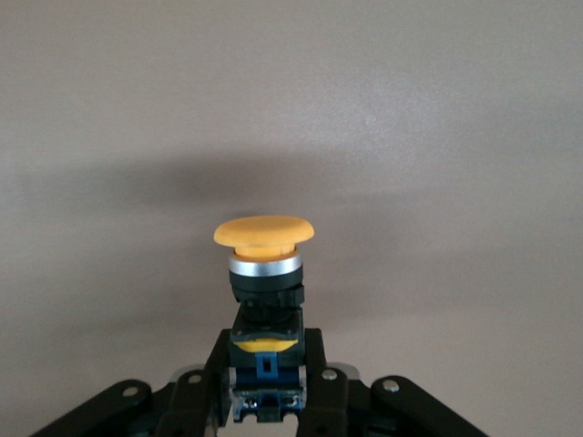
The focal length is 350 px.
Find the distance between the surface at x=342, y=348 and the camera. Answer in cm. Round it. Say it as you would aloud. twenty-three centimetres
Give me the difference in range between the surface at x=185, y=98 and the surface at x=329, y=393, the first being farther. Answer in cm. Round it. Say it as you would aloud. nine centimetres
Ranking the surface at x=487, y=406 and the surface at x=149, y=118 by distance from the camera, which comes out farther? the surface at x=487, y=406
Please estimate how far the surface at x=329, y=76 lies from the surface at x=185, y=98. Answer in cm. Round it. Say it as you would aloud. eight centimetres
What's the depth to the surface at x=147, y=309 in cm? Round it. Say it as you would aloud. twenty-two centimetres
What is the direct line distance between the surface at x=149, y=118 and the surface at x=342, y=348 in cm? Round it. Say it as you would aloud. eighteen centimetres
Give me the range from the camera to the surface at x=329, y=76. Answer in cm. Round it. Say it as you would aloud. twenty centimetres
